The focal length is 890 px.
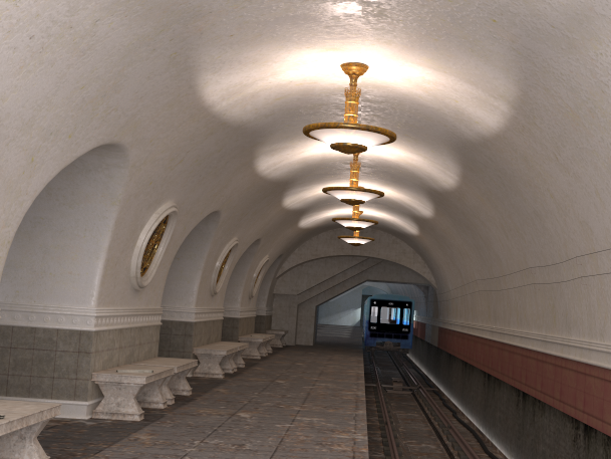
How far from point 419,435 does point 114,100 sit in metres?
12.4

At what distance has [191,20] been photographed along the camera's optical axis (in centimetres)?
736

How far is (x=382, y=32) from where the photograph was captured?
832cm

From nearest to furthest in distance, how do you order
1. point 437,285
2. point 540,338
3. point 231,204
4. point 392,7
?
point 392,7, point 540,338, point 231,204, point 437,285

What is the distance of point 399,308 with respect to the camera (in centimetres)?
4008

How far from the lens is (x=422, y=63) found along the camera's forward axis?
9016 millimetres

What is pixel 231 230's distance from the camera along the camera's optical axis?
1694 cm

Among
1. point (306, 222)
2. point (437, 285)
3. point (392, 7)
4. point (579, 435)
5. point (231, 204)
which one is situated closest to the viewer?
point (392, 7)

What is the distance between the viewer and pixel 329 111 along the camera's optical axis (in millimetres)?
11832

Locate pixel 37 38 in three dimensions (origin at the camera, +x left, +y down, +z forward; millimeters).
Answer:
(1765, -1262, 6110)

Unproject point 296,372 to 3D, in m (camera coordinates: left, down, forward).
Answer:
(0.18, 2.97, 18.59)

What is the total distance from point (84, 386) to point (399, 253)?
63.1ft

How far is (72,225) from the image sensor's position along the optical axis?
1014cm

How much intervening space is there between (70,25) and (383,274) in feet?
82.7

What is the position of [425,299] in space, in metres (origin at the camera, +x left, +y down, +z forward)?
(-4.76, 2.78, 34.91)

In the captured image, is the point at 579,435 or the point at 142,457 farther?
the point at 579,435

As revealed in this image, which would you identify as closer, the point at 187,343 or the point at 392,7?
the point at 392,7

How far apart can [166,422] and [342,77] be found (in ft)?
14.3

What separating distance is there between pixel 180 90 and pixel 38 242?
269 centimetres

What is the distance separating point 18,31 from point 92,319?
4.90 meters

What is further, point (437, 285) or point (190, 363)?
point (437, 285)

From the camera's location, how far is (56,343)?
1018 cm

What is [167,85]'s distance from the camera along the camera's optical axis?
8.49 m
